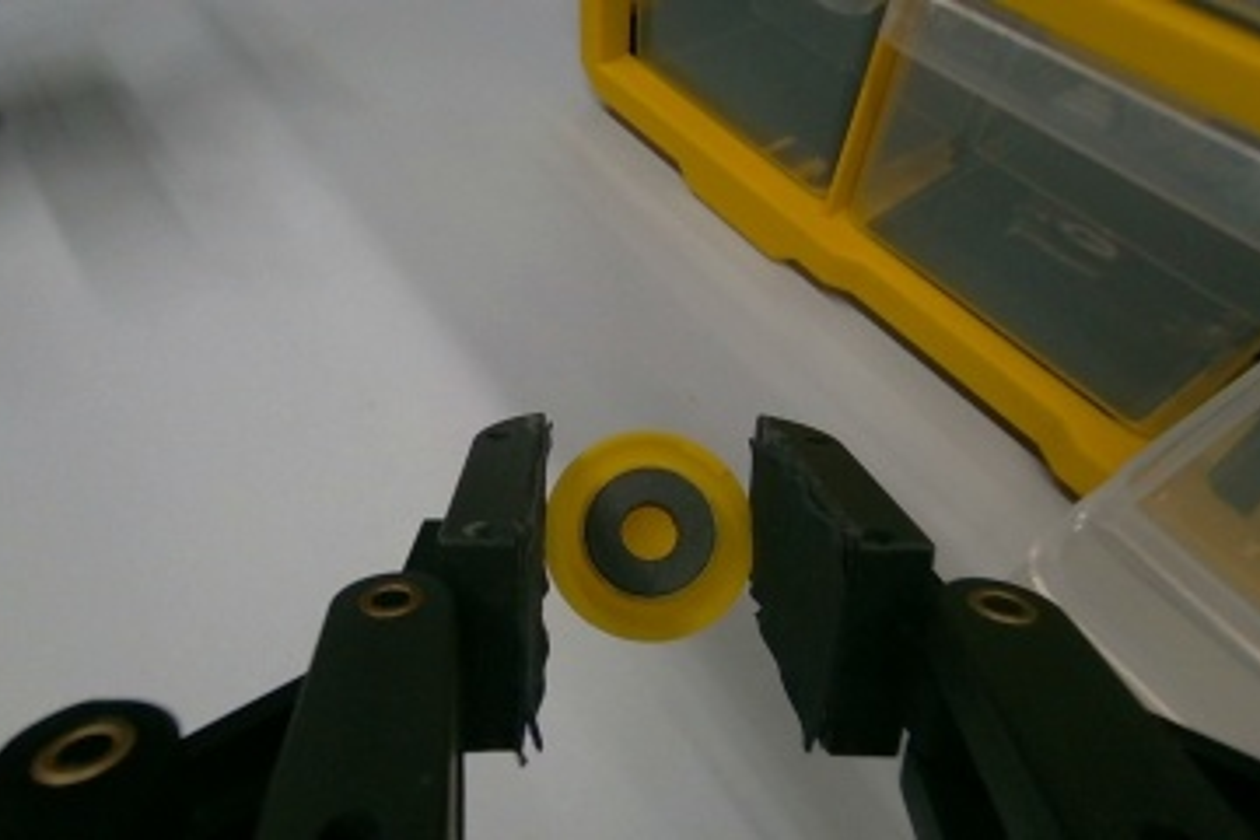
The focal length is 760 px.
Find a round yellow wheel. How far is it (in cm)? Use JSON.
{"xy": [649, 502], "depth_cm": 8.8}
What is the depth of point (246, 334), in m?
0.268
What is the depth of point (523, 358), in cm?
25.8
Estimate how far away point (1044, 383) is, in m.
0.218
